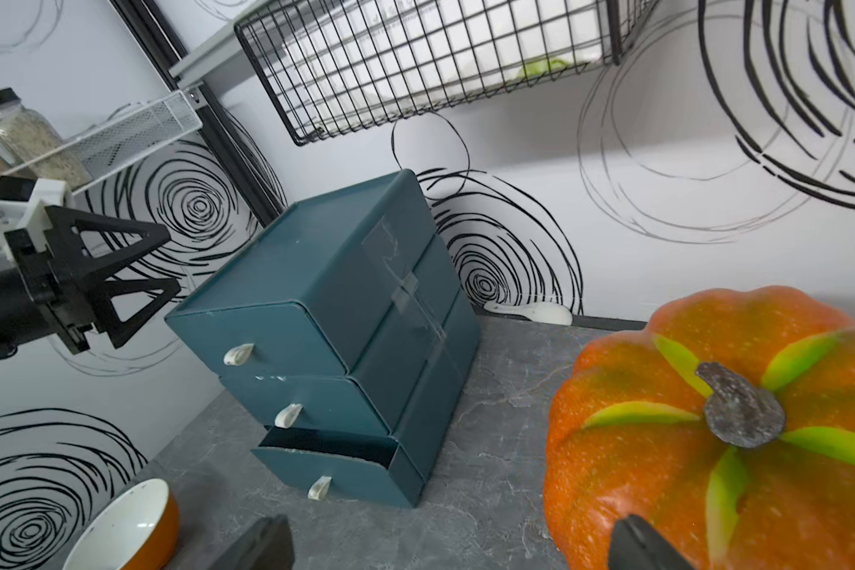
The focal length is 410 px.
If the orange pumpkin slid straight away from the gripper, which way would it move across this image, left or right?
right
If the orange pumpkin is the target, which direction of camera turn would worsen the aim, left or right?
left
